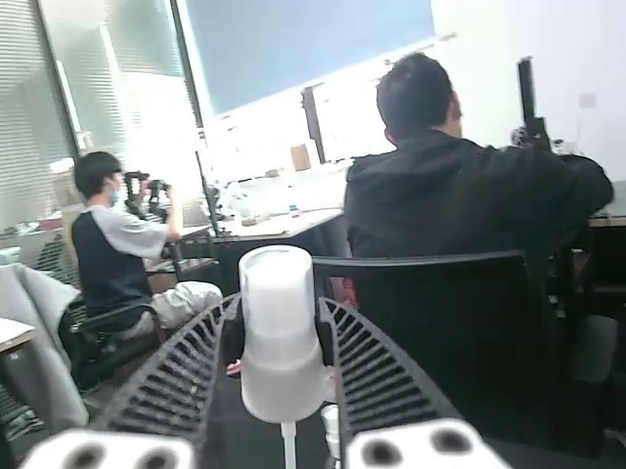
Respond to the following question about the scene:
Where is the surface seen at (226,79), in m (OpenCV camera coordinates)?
(-0.545, -1.010, 2.981)

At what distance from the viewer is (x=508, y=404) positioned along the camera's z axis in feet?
2.30

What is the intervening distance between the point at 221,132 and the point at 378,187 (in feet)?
8.04

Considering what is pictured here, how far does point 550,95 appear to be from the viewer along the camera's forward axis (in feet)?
6.08

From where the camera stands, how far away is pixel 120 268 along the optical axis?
1907mm

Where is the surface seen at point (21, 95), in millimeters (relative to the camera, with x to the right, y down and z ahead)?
(-1628, -766, 2523)

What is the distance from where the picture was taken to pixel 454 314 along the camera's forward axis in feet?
2.15

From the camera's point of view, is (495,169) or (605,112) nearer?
(495,169)

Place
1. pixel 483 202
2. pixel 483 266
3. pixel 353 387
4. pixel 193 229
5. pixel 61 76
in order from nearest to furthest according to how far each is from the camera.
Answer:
pixel 353 387 < pixel 483 266 < pixel 483 202 < pixel 193 229 < pixel 61 76

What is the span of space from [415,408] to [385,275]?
582mm

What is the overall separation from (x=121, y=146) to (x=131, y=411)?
10.318 ft

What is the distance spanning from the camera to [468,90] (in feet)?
6.75

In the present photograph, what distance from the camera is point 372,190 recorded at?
2.853ft

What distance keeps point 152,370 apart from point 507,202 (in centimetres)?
73.8

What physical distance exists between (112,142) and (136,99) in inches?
13.78

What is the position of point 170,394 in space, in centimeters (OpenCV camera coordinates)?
(-2.8, 3.3, 9.0)

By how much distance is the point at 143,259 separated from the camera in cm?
201.0

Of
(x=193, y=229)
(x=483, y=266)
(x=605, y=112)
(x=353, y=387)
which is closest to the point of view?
(x=353, y=387)

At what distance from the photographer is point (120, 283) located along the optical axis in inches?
74.94

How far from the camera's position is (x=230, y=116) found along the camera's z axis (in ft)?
9.96

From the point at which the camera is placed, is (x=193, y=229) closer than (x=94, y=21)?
Yes

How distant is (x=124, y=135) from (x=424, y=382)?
3.18m
